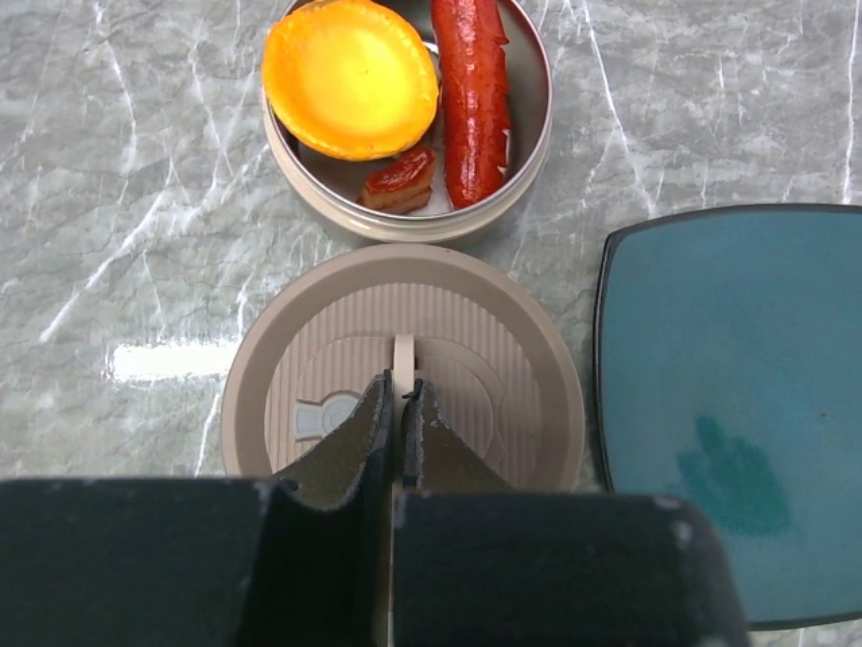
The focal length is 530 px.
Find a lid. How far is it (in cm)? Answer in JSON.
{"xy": [420, 310], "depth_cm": 17.6}
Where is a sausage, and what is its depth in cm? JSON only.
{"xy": [468, 26], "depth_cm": 20.1}
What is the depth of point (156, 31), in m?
0.246
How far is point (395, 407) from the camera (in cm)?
12.0
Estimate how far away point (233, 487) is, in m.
0.034
